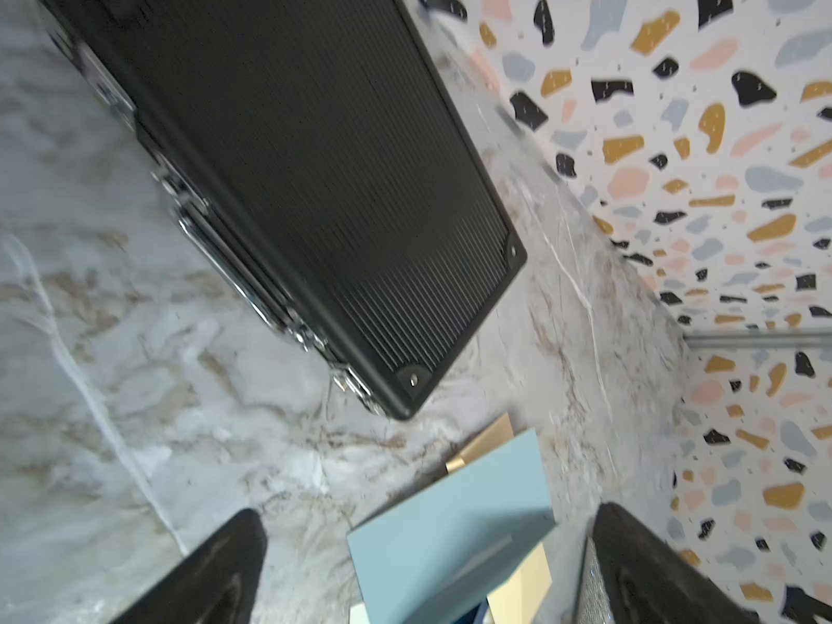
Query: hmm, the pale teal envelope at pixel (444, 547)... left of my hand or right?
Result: right
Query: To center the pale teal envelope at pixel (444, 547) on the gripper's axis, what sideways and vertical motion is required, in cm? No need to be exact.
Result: right 1cm, then down 25cm
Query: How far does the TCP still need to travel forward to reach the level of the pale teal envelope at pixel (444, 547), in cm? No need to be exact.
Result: 15cm
